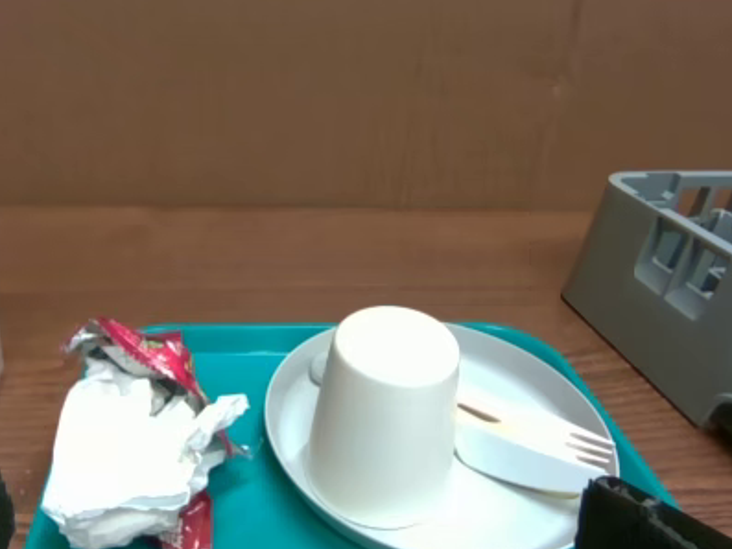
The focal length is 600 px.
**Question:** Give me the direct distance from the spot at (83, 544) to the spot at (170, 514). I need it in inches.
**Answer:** 1.3 in

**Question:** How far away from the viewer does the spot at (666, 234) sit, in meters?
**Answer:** 0.419 m

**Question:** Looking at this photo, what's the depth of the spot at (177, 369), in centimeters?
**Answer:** 26.5 cm

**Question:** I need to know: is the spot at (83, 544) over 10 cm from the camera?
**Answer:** yes

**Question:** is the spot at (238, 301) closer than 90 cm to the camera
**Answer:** yes

